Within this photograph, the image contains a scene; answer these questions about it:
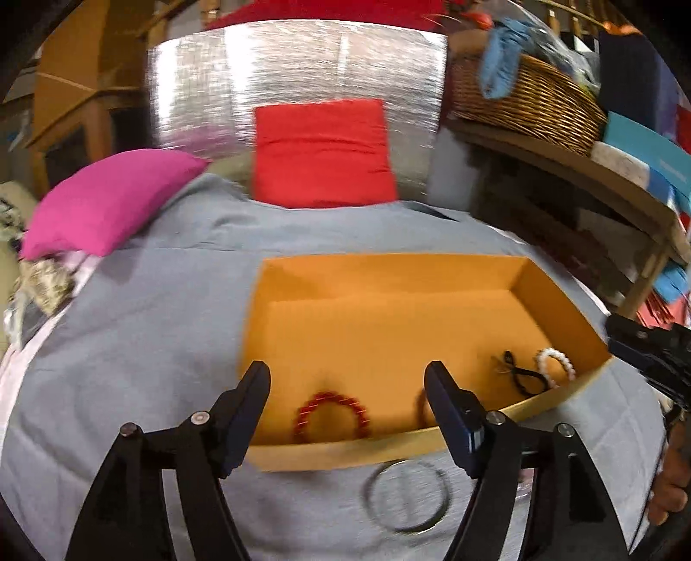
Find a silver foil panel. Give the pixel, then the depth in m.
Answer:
(298, 82), 0.620 m

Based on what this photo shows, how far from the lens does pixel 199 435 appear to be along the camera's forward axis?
0.062 m

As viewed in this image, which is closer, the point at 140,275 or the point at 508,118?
the point at 140,275

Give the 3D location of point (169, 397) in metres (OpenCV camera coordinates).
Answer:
(-0.173, 0.099, 0.205)

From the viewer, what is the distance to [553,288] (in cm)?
27.7

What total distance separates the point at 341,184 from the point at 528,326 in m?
0.558

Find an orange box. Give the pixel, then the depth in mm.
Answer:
(389,276), 311 mm

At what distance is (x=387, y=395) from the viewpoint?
22.3 cm

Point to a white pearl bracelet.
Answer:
[555, 367]

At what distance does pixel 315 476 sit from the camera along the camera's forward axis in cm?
16.7

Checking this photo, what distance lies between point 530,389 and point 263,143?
82.5 cm

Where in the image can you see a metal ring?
(406,496)

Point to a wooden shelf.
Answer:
(575, 173)

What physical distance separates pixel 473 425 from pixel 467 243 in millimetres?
465

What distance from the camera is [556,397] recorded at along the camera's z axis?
172 mm

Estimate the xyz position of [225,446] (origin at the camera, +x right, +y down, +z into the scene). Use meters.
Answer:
(-0.035, 0.044, 0.063)

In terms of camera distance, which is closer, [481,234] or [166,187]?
[166,187]

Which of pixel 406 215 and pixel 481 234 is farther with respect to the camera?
pixel 406 215

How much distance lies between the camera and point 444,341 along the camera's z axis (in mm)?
275

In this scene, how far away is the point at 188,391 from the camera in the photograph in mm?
215

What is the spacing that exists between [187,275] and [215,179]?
0.250 metres

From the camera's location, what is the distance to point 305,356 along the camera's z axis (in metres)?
0.254

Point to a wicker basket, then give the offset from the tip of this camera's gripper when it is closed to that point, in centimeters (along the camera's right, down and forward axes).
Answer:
[523, 104], offset (41.6, -48.5, 25.8)
